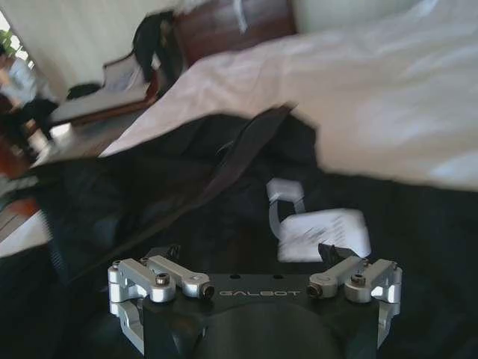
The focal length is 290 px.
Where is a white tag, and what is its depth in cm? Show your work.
Pixel: (339, 227)
Edge pixels: (279, 240), (367, 231)
Span in the image = sqrt((367 - 279)^2 + (240 - 231)^2) = 88 px
Real span ≈ 9.5 cm
Distance = focal length * real span / span in the image = 290 * 9.5 / 88 = 31.3 cm
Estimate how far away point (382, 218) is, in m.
0.323
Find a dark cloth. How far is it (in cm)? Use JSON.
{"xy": [112, 207], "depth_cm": 40.2}
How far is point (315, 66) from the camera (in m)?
0.913
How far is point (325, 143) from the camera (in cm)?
51.4
